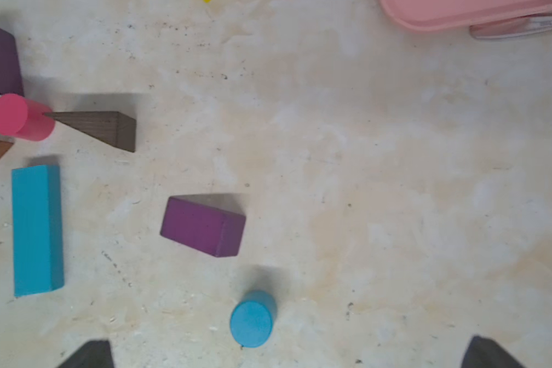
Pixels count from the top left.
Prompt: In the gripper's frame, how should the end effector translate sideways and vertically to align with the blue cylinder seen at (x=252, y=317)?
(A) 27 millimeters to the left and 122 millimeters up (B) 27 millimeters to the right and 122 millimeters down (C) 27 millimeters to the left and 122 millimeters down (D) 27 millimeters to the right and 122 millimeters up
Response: C

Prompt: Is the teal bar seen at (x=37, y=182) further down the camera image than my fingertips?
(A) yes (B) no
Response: B

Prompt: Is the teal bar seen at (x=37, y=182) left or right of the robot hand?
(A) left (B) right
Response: A

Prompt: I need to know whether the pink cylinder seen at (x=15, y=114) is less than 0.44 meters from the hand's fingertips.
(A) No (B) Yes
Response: B

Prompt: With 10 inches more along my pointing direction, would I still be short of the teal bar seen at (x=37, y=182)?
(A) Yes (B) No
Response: B

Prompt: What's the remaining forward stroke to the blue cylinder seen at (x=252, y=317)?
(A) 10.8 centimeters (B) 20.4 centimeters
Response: A

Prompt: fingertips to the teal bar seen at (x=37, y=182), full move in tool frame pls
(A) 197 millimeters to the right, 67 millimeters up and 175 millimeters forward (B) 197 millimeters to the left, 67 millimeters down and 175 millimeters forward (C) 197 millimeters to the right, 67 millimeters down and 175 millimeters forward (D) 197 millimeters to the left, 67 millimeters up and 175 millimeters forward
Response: B

